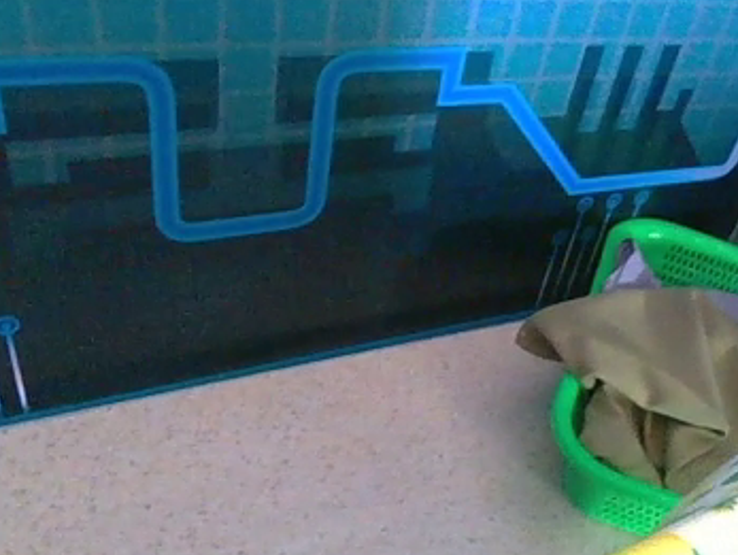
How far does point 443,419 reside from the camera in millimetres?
742

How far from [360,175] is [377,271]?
11.0 centimetres

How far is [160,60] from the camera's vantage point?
568mm

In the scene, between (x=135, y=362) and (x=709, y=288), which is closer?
(x=135, y=362)

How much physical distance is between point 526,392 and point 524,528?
6.06 inches

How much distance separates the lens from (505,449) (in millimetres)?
724

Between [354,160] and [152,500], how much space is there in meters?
0.31

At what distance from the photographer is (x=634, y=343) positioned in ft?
2.25

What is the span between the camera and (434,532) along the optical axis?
651mm

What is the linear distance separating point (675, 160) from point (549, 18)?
9.93 inches

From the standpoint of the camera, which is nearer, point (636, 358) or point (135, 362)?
point (636, 358)

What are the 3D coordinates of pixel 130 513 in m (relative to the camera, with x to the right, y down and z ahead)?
(-0.176, 0.177, 0.637)

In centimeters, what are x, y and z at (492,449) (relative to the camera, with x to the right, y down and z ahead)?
(11.0, 15.3, 72.2)

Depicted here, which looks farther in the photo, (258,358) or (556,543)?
(258,358)

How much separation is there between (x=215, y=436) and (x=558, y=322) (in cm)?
29.9

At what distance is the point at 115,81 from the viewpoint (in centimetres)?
56.7

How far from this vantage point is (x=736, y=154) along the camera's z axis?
33.32 inches

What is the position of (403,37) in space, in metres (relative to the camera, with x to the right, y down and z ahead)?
(0.027, -0.175, 0.620)

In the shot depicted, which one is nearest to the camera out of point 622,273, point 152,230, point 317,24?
point 317,24

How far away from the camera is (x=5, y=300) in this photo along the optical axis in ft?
2.10

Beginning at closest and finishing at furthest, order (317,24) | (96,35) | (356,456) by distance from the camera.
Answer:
1. (96,35)
2. (317,24)
3. (356,456)

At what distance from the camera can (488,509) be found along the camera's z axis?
674mm

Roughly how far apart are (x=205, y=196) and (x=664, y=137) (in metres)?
0.44
